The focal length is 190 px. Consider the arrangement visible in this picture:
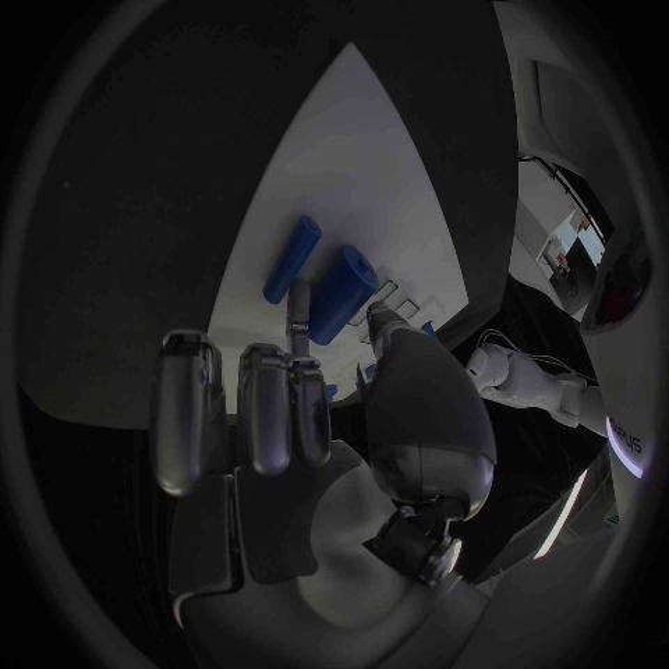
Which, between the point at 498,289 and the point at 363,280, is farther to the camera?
the point at 498,289

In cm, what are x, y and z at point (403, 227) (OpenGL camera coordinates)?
(5.8, 6.7, -13.3)

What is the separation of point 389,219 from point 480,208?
0.389ft

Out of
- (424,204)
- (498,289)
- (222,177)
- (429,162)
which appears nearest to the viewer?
(222,177)

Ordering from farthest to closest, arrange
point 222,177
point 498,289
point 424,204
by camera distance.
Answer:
point 498,289, point 424,204, point 222,177

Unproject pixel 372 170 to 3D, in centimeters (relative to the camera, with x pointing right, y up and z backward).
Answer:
(2.5, 7.7, -9.4)

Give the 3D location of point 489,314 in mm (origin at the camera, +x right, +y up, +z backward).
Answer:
(531, 52, -491)

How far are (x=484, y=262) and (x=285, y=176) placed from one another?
29.6 centimetres

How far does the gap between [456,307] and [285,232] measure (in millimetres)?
332

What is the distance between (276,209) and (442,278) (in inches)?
8.13

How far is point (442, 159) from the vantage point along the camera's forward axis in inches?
3.81

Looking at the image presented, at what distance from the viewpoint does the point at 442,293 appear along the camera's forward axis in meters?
0.239

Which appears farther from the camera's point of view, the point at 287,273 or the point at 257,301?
the point at 257,301

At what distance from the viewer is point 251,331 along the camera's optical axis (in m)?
0.157

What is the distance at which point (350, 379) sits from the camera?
36.7 centimetres

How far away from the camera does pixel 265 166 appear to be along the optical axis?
7.6 cm

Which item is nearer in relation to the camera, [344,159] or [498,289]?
[344,159]

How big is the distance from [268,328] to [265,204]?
0.094 meters

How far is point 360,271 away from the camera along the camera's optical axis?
0.385 ft

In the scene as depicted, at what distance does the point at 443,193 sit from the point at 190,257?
0.186 m

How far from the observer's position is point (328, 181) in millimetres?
91

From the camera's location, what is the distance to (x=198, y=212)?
0.078 m

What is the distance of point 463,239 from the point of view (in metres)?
0.167
